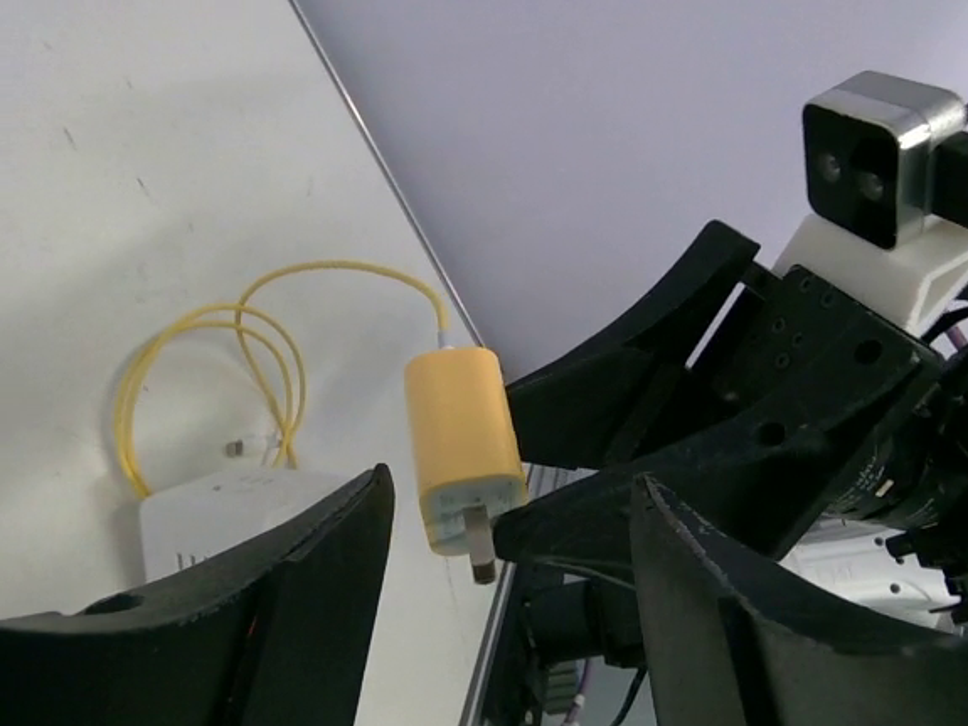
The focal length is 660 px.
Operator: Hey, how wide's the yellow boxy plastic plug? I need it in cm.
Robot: 2.6
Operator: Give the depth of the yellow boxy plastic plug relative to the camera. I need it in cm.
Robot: 16.3
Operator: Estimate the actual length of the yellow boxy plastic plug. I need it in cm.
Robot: 6.3
